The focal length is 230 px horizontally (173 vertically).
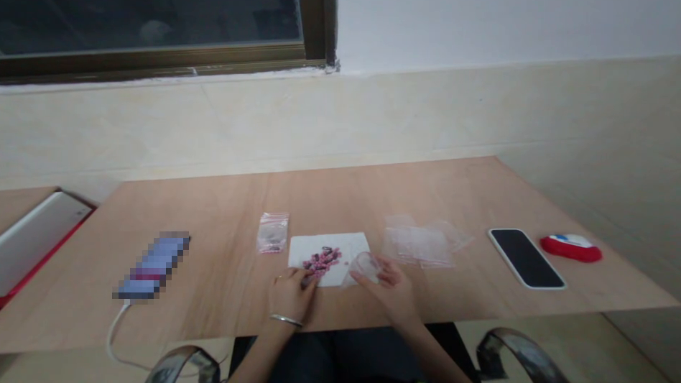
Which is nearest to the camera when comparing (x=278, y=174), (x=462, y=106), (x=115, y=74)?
(x=115, y=74)

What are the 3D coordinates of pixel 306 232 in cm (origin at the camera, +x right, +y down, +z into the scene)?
(-8.2, 12.8, 57.2)

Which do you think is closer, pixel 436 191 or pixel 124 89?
pixel 124 89

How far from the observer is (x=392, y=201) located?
0.645 metres

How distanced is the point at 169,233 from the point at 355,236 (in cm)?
41.8

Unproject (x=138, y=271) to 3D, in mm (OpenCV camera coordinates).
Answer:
(-420, 219, 483)

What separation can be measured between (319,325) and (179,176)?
65.1cm

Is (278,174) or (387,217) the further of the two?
(278,174)

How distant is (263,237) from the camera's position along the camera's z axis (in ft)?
1.820

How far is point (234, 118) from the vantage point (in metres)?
0.536

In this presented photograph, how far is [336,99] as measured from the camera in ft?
1.740

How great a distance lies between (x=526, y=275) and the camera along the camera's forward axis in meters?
0.498

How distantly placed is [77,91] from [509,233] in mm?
1039

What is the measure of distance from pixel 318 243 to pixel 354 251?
0.084m

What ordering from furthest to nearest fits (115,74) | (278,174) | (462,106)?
(278,174), (462,106), (115,74)

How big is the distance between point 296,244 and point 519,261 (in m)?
0.454

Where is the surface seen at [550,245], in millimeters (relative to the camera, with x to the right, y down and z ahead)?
(423, 140, 531)

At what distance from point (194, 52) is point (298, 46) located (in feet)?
0.688

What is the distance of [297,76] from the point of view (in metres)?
0.474

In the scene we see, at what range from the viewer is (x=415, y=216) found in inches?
23.59

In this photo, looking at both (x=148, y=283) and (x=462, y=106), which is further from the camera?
(x=462, y=106)

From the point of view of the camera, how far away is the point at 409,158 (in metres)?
0.741

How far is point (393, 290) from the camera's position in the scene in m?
0.363
